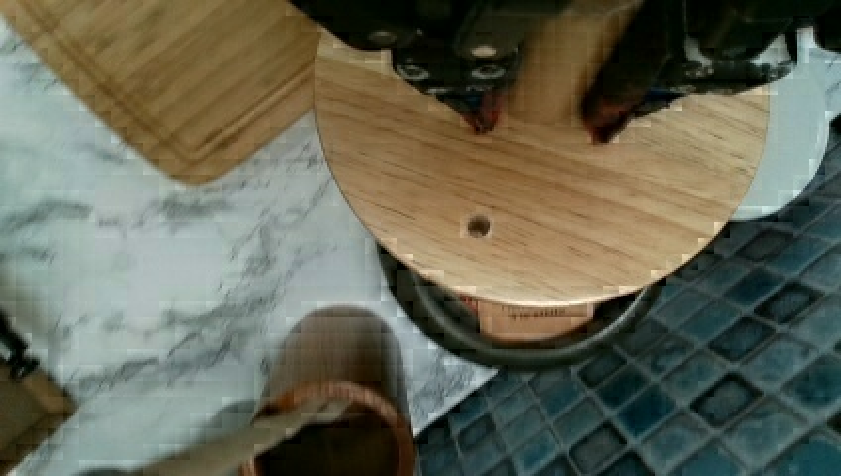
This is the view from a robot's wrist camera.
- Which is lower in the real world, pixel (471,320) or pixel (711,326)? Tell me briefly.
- The one that's lower is pixel (711,326).
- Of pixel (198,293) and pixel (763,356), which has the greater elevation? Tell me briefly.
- Of pixel (198,293) and pixel (763,356), pixel (763,356) is higher.
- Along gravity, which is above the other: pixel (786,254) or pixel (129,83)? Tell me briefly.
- The one that's higher is pixel (786,254).
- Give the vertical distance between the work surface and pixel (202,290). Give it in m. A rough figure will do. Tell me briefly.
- Measured up from the work surface, pixel (202,290) is at 0.00 metres.
